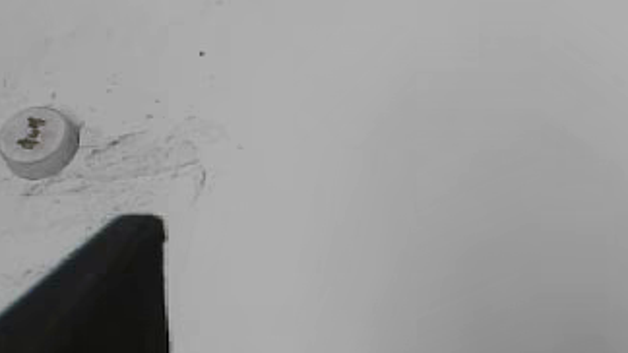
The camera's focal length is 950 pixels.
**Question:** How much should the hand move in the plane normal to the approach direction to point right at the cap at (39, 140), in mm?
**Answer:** 150 left; 112 down

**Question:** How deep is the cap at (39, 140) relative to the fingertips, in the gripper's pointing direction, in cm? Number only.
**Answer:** 25

